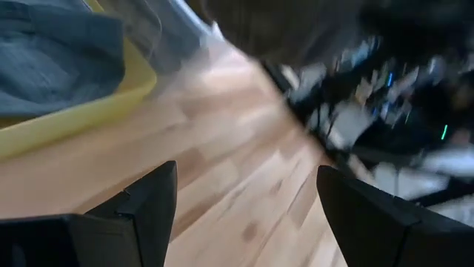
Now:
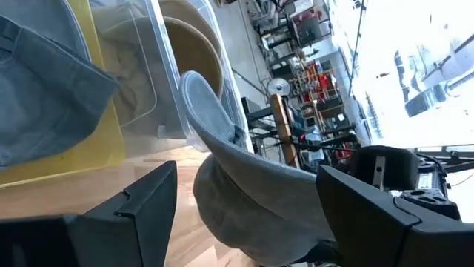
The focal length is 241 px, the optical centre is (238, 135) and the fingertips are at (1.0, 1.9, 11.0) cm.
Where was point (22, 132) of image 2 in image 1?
[74, 89]
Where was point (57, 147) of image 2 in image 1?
[104, 93]
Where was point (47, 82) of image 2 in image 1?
[69, 43]
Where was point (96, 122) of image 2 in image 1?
[122, 60]
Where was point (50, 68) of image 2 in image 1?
[64, 29]
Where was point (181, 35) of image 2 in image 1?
out of view
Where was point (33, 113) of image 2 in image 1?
[74, 73]
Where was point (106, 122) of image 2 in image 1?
[132, 59]
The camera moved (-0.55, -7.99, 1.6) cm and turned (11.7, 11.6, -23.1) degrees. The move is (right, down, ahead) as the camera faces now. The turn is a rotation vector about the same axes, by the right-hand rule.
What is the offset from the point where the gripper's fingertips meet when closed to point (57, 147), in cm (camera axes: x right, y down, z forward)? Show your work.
Match in image 1: (104, 93)
Lens distortion: small
Corrected for the turn = (104, 93) rotated by (-11.7, -11.6, 23.1) degrees = (61, 75)
Parallax in y = 75 - 147 = -72 px
Pixels from centre = 75 - 135 = -60 px
Depth = (focal length · move down - pixels from centre · move ahead) / parallax = (241 · (-7.99) - (-60) · 1.6) / (-72) = (-1925.59 - (-96)) / (-72) = -1829.59 / (-72) = 25.4 cm
Right of the camera ≈ -19.4 cm
Down from the camera ≈ 1.2 cm
Offset = (right, down, depth) - fingertips = (-19.4, 1.2, 25.4) - (1.0, 1.9, 11.0) = (-20.4, -0.7, 14.4) cm
Between the fingers? no
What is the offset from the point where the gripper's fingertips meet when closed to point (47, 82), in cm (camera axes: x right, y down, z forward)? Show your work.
Match in image 1: (69, 43)
Lens distortion: small
Corrected for the turn = (69, 43) rotated by (-11.7, -11.6, 23.1) degrees = (52, 14)
Parallax in y = 14 - 82 = -68 px
Pixels from centre = 14 - 135 = -121 px
Depth = (focal length · move down - pixels from centre · move ahead) / parallax = (241 · (-7.99) - (-121) · 1.6) / (-68) = (-1925.59 - (-193.6)) / (-68) = -1731.99 / (-68) = 25.5 cm
Right of the camera ≈ -20.6 cm
Down from the camera ≈ -5.7 cm
Offset = (right, down, depth) - fingertips = (-20.6, -5.7, 25.5) - (1.0, 1.9, 11.0) = (-21.6, -7.6, 14.5) cm
Between the fingers? no
